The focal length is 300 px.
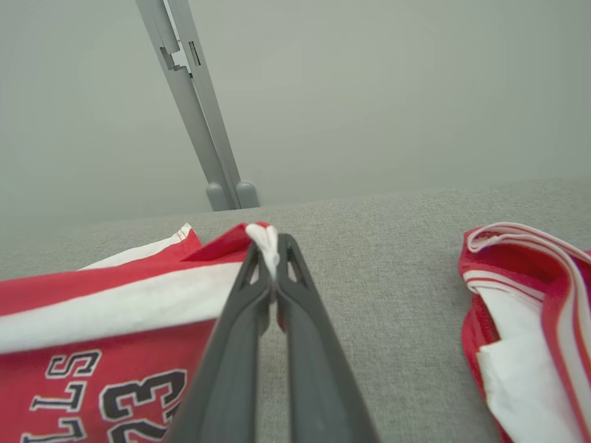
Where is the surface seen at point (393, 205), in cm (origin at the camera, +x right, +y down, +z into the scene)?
(9.3, -1.5, 30.0)

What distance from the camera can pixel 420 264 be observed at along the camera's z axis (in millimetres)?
231

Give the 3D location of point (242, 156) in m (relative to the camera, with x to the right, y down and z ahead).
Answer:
(-0.101, -0.126, 0.581)

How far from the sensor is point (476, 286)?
0.181 m

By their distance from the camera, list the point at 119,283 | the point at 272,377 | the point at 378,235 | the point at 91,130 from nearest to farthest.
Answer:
the point at 119,283
the point at 272,377
the point at 378,235
the point at 91,130

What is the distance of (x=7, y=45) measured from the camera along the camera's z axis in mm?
459

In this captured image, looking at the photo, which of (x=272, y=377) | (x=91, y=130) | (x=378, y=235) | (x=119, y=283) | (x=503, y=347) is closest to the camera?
(x=119, y=283)

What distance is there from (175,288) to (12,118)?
2.427 ft

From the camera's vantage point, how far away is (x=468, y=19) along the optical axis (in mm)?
426

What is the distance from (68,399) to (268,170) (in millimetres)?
523

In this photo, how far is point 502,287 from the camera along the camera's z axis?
0.179m

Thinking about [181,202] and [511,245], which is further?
[181,202]

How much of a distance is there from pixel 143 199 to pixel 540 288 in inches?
27.43

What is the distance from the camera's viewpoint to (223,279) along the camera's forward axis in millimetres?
104

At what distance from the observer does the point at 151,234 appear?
0.312 metres

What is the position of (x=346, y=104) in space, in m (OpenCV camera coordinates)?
(0.083, -0.193, 0.507)

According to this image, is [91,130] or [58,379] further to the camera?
[91,130]

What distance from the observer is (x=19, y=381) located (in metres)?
0.107

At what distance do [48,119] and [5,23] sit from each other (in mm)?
171

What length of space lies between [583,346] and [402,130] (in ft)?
1.473

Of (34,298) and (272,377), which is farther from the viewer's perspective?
(272,377)

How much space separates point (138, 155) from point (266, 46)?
0.340 metres

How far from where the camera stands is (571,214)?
262mm
